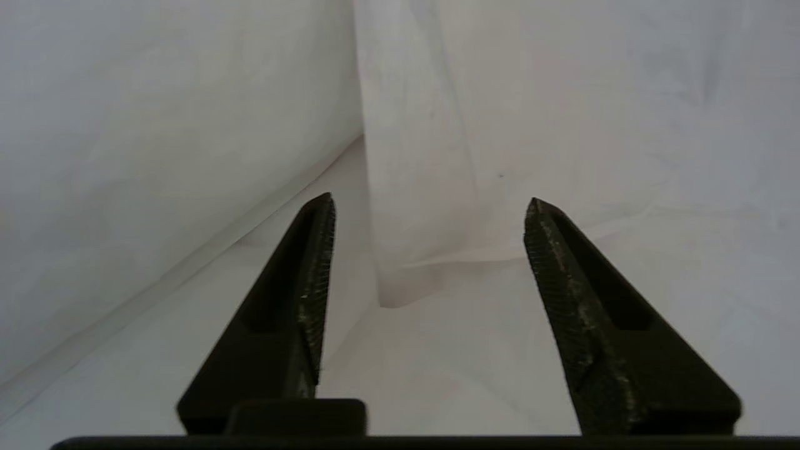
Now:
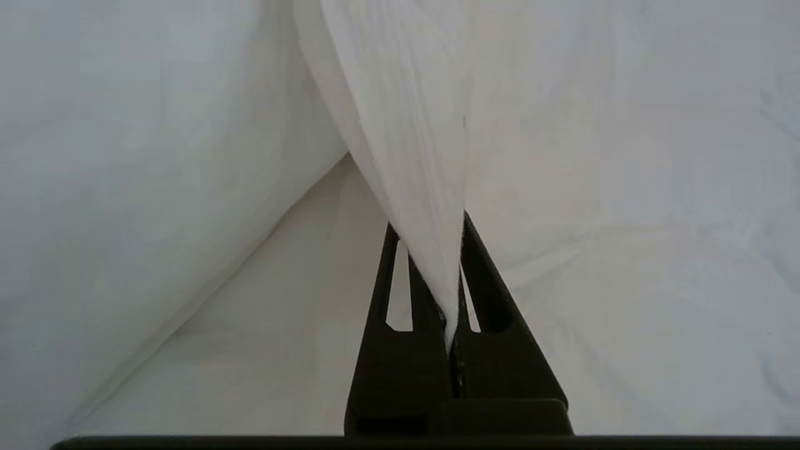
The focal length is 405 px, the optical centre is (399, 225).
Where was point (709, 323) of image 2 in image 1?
[740, 315]
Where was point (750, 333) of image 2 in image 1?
[787, 333]
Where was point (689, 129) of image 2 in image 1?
[784, 113]
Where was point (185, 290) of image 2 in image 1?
[242, 203]
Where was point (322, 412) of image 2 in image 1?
[341, 323]
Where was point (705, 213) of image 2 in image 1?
[773, 205]
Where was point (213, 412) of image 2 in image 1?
hidden
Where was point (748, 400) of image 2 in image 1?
[760, 395]
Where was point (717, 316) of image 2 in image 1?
[751, 310]
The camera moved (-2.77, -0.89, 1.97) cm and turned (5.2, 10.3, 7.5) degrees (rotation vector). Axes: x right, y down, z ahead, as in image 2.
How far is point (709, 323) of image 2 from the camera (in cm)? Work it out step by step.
Same point in image 1: (740, 315)
Lens distortion: too large to triangulate
Depth: about 25.0 cm
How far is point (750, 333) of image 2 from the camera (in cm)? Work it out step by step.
Same point in image 1: (787, 333)
Lens distortion: too large to triangulate
Depth: about 24.8 cm
